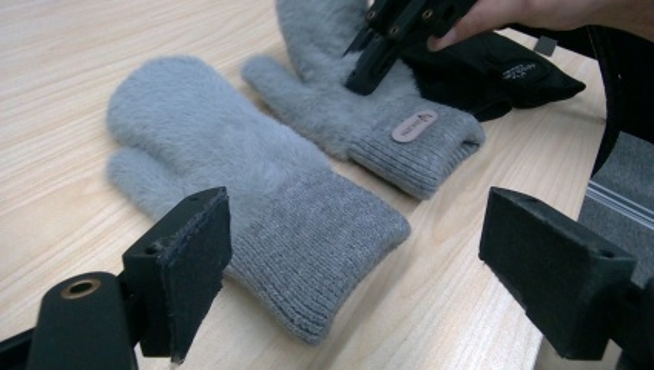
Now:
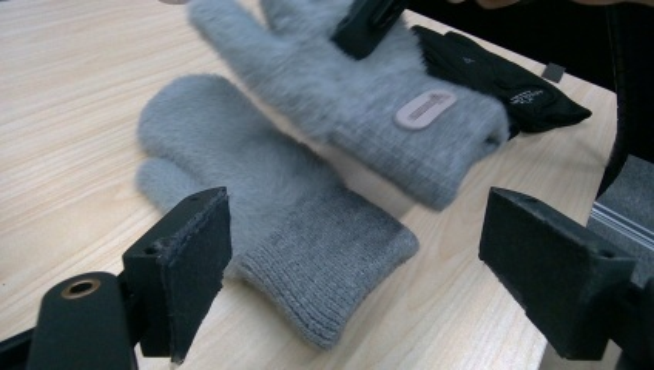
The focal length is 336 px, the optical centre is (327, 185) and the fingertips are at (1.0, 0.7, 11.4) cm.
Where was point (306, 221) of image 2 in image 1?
[289, 208]
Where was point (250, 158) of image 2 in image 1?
[227, 143]
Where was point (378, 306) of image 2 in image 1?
[369, 294]
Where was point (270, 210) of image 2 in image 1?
[250, 198]
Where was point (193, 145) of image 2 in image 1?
[165, 132]
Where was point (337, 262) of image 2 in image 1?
[322, 252]
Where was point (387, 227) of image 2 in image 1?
[375, 212]
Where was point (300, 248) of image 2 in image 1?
[282, 238]
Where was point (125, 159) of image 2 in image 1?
[94, 150]
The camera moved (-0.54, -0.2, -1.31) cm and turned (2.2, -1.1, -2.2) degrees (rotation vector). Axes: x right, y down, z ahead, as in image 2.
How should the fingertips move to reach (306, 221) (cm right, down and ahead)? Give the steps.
Same point in image 1: (289, 208)
Lens distortion: small
Without the rotation = (289, 208) rotated by (-2.2, 1.1, 2.2) degrees = (294, 220)
Parallax in x = 294 − 306 = -12 px
Pixels from centre = 294 − 327 = -33 px
Depth = (focal length × move right − pixels from centre × move ahead) ÷ parallax = (336 × (-0.54) − (-33) × (-1.31)) ÷ (-12) = (-181.44 − 43.23) ÷ (-12) = -224.67 ÷ (-12) = 18.7 cm
Right of the camera = (x − centre x) × depth ÷ focal length = (306 − 327) × 18.7 ÷ 336 = -1.2 cm
Down from the camera = (y − centre y) × depth ÷ focal length = (221 − 185) × 18.7 ÷ 336 = 2.0 cm
From the fingertips = (right, down, depth) − fingertips = (-1.2, 2.0, 18.7) − (1.0, 0.7, 11.4) = (-2.2, 1.3, 7.3) cm
Would the fingertips close on that exact spot? no
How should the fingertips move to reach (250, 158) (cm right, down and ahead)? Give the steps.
Same point in image 1: (227, 143)
Lens distortion: small
Without the rotation = (227, 143) rotated by (-2.2, 1.1, 2.2) degrees = (236, 153)
Parallax in x = 236 − 250 = -14 px
Pixels from centre = 236 − 327 = -91 px
Depth = (focal length × move right − pixels from centre × move ahead) ÷ parallax = (336 × (-0.54) − (-91) × (-1.31)) ÷ (-14) = (-181.44 − 119.21) ÷ (-14) = -300.65 ÷ (-14) = 21.5 cm
Right of the camera = (x − centre x) × depth ÷ focal length = (250 − 327) × 21.5 ÷ 336 = -4.9 cm
Down from the camera = (y − centre y) × depth ÷ focal length = (158 − 185) × 21.5 ÷ 336 = -1.7 cm
From the fingertips = (right, down, depth) − fingertips = (-4.9, -1.7, 21.5) − (1.0, 0.7, 11.4) = (-5.9, -2.4, 10.1) cm
Would the fingertips close on that exact spot? no
